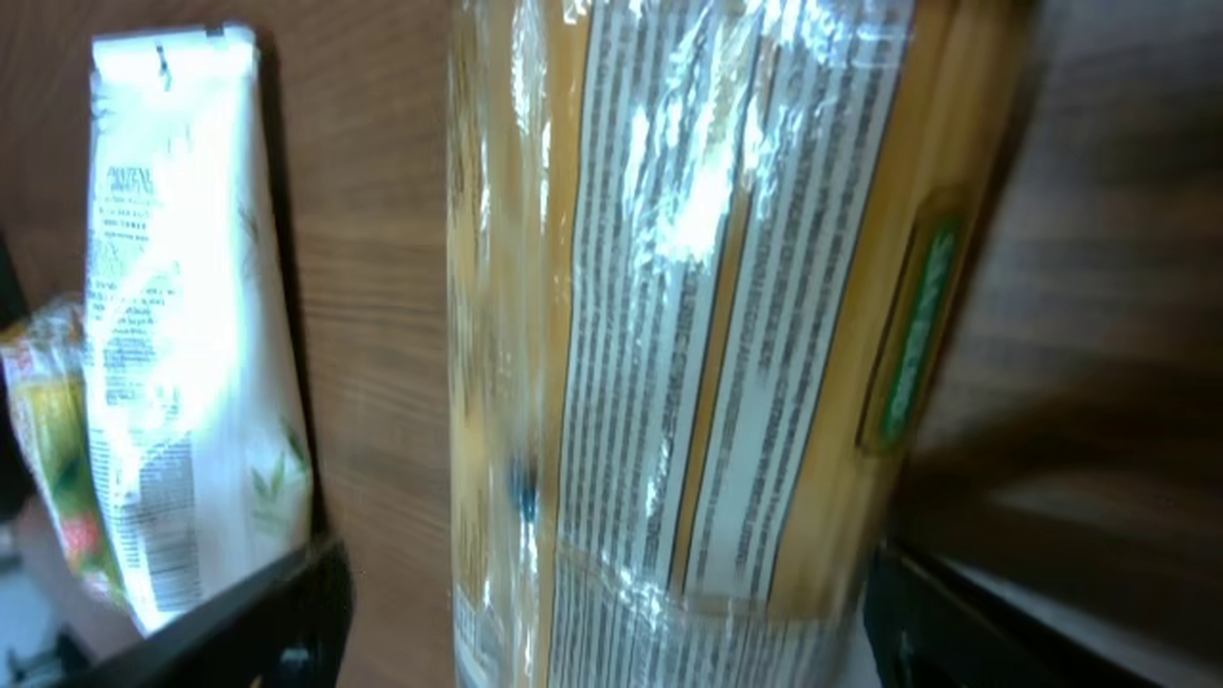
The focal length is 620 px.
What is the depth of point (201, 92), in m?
0.164
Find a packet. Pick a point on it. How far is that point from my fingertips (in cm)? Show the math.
Where the fingertips would meet: at (604, 569), depth ≈ 9.5 cm
Packet: at (193, 402), depth ≈ 18.5 cm
Forward = object depth - fingertip depth = 18.5 - 9.5 = 9.0 cm
Right of the fingertips ≈ -12.4 cm
Down from the fingertips ≈ -1.7 cm
Straight-line distance = sqrt(forward^2 + right^2 + down^2) = sqrt(9.0^2 + (-12.4)^2 + (-1.7)^2) = 15.4 cm
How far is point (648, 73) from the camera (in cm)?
7.3
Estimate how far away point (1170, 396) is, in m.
0.076
